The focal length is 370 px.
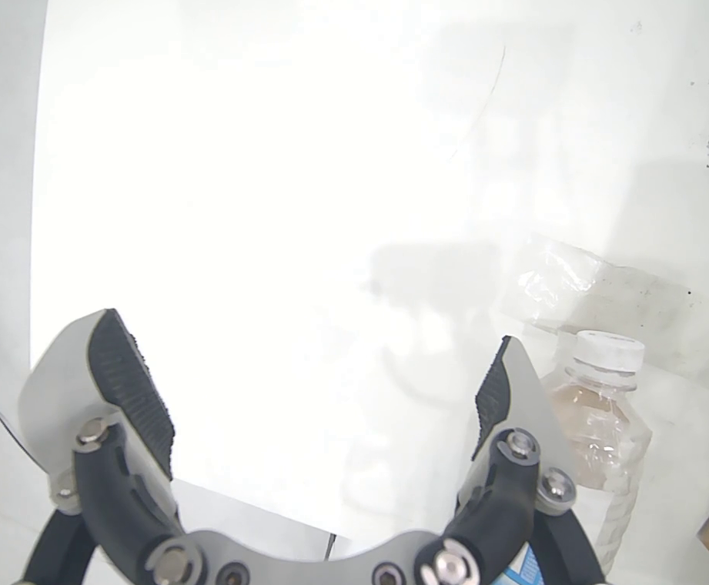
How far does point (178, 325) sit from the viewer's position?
9.61 inches

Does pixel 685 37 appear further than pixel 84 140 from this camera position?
No

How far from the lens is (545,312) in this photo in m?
0.221

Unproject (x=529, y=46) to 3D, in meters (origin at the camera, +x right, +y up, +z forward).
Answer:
(0.090, 0.126, 0.200)

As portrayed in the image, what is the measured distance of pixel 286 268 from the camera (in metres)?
0.231

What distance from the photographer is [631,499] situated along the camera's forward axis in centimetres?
17.1

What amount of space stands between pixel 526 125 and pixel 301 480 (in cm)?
26.5

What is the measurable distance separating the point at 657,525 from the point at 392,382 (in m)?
0.203

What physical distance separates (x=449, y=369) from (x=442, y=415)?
0.032m

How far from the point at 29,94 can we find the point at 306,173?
112.6 centimetres

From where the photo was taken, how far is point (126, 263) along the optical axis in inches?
9.44

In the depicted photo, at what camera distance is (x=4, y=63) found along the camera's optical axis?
85.5 cm

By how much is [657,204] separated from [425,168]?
0.409 feet

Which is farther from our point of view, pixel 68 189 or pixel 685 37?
pixel 68 189

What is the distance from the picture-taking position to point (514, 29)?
199 millimetres

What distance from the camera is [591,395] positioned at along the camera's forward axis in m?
0.189

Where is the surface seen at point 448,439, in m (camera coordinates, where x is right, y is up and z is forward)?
(0.062, -0.096, 0.241)

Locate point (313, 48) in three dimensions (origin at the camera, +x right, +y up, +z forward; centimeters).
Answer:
(-2.3, 13.6, 20.9)

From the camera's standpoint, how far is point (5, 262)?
3.007ft

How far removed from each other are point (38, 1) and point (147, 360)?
1183 mm
